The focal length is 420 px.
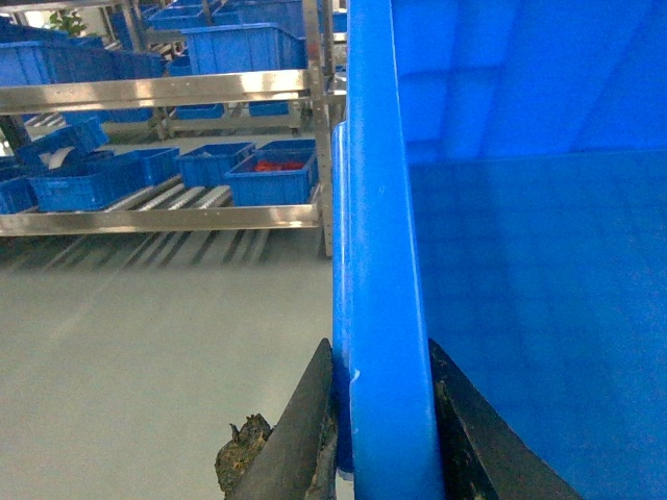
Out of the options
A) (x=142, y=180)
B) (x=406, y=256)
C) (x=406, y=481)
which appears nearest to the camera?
(x=406, y=481)

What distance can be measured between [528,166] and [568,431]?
17.4 cm

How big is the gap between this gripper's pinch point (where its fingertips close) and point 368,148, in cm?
5.2

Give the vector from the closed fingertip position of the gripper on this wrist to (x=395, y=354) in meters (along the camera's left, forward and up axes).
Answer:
(-0.001, -0.021, 0.005)

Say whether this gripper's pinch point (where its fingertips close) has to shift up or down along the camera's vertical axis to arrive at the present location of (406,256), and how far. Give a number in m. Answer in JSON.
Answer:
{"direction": "up", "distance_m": 0.023}

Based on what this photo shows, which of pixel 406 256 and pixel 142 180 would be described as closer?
pixel 406 256

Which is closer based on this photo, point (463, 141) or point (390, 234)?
point (390, 234)

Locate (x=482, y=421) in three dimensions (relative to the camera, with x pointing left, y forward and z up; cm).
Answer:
(-2.3, 7.0, -2.7)

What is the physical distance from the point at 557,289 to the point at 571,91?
11.6 centimetres

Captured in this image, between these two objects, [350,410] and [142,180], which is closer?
[350,410]

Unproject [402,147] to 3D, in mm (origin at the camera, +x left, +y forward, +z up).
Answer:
(-15, 107, 29)

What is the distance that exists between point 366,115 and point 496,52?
0.463 feet

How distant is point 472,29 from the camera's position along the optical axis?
0.20 m

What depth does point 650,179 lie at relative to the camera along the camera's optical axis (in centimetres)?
28.3

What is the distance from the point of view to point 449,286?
10.25 inches

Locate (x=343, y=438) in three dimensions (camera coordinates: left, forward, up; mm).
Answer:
(0, 81, -34)

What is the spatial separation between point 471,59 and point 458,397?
20.0 centimetres

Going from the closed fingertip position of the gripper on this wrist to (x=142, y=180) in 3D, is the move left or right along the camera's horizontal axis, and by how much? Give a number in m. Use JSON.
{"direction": "left", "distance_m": 1.051}

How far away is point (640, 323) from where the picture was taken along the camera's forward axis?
241 mm

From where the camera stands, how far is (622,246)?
264mm

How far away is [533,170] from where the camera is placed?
29.4 cm

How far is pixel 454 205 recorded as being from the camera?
287 mm

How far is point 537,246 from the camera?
0.883ft

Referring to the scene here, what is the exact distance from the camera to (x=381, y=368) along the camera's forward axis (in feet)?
0.26

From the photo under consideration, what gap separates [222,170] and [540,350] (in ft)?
6.91

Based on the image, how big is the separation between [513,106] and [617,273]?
0.12 meters

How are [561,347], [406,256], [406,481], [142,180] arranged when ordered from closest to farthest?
1. [406,481]
2. [406,256]
3. [561,347]
4. [142,180]
